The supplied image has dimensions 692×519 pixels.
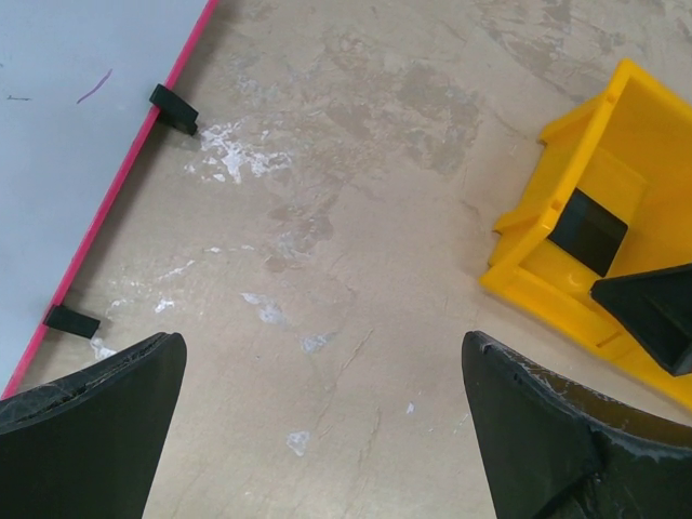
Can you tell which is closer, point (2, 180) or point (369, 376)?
point (2, 180)

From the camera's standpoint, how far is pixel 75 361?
30.3 centimetres

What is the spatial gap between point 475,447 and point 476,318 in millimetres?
97

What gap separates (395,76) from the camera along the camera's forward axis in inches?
14.64

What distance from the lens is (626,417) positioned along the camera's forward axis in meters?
0.079

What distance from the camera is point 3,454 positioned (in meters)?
0.068

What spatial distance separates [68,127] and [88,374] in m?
0.218

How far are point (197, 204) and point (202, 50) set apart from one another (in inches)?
4.62

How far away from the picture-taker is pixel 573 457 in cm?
7.7

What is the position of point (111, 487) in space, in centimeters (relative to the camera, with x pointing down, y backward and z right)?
(5.0, -10.0, -5.1)

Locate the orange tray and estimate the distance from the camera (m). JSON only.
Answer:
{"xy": [659, 142], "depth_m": 0.367}

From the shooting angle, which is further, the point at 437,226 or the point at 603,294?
the point at 437,226

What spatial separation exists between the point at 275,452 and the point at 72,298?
6.75 inches

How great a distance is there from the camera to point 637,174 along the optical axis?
40.5 cm

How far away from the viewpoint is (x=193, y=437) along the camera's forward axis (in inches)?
12.28

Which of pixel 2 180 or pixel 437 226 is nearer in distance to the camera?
pixel 2 180

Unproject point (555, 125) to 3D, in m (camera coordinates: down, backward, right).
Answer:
(-0.107, -0.371, 0.168)

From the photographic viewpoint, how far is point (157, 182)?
1.071ft
